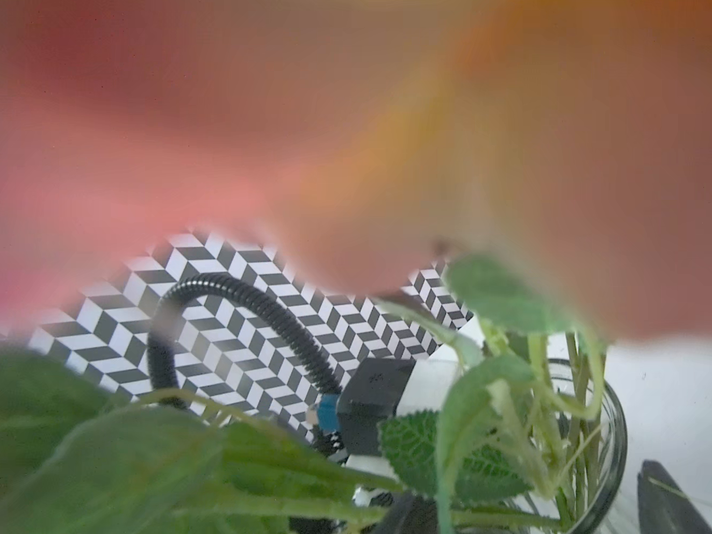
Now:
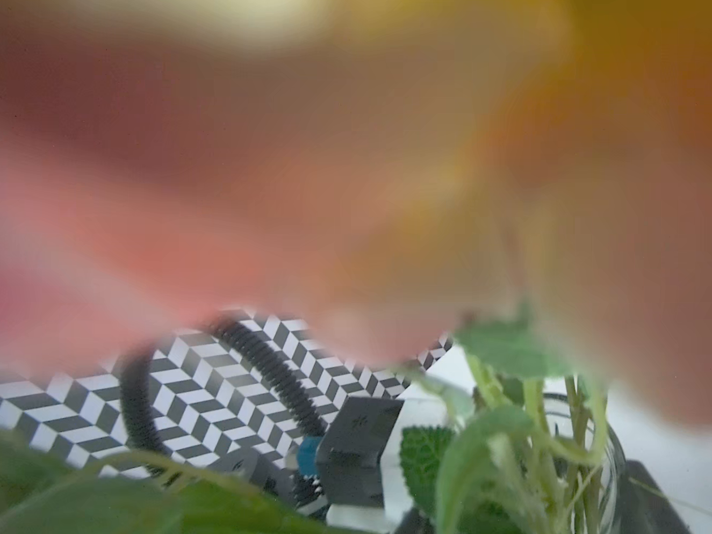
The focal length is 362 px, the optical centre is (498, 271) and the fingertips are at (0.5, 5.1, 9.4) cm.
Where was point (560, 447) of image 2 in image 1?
[560, 401]
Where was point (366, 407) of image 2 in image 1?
[381, 366]
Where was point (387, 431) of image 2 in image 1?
[402, 385]
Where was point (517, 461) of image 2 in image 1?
[516, 409]
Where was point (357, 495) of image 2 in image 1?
[373, 445]
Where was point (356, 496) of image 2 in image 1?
[372, 446]
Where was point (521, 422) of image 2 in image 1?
[522, 374]
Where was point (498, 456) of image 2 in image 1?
[498, 402]
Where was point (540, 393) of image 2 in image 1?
[544, 353]
